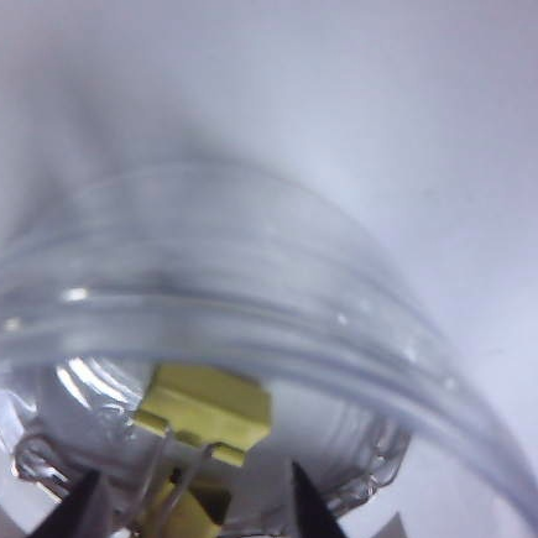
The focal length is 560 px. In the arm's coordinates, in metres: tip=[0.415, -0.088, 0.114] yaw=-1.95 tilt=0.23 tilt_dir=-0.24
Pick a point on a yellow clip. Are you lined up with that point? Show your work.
Yellow clip: pixel (207, 412)
Where the gripper would land: (208, 423)
Gap right in the image ≈ 0.000 m
Gap up in the image ≈ 0.003 m
Image right, in the arm's axes = (cos(yaw), sin(yaw)) = (cos(-1.95), sin(-1.95)) = (-0.370, -0.929)
Image up, in the arm's axes = (-sin(yaw), cos(yaw)) = (0.929, -0.370)
Move = gap right × image right + gap up × image up = 0.000 × (-0.370, -0.929) + 0.003 × (0.929, -0.370) = (0.003, -0.001) m
New position = tip + move = (0.415, -0.088) + (0.003, -0.001) = (0.418, -0.089) m
Distance to move = √(0.003² + (-0.001)²) = 0.003 m
Lined up (within 0.02 m)? 0.003 < 0.02, so yes
